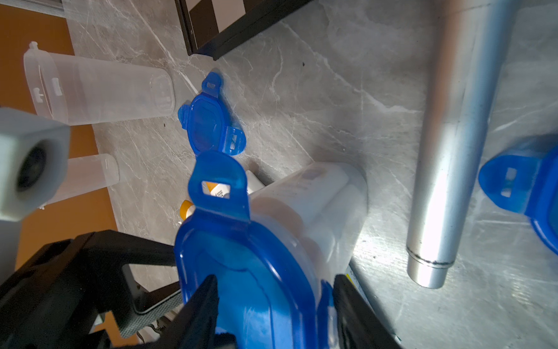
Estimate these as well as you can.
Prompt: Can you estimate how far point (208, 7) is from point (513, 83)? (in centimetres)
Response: approximately 24.4 cm

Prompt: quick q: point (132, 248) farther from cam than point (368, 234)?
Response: nope

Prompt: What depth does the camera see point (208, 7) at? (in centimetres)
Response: approximately 19.8 cm

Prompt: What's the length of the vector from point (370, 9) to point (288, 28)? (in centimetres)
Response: approximately 7.4 cm

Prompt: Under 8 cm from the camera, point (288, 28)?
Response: nope

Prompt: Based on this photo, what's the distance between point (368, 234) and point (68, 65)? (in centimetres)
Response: approximately 34.5 cm

